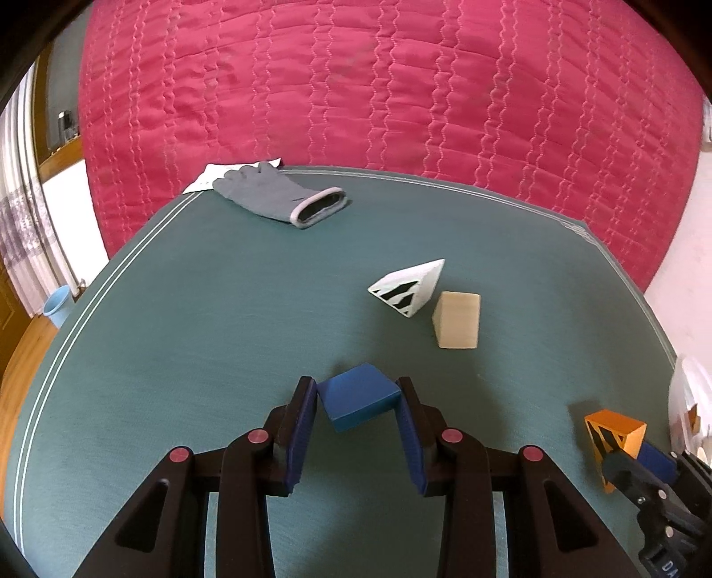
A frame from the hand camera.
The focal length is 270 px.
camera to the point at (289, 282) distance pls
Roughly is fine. 216 millimeters
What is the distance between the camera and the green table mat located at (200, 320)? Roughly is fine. 181 millimeters
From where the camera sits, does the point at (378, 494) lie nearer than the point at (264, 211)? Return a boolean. True
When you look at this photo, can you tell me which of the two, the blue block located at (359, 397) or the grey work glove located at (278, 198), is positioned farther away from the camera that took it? The grey work glove
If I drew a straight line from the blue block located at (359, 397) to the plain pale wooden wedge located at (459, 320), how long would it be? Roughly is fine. 106 millimeters
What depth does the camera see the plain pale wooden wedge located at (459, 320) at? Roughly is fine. 183 millimeters
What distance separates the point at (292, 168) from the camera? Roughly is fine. 413 millimeters
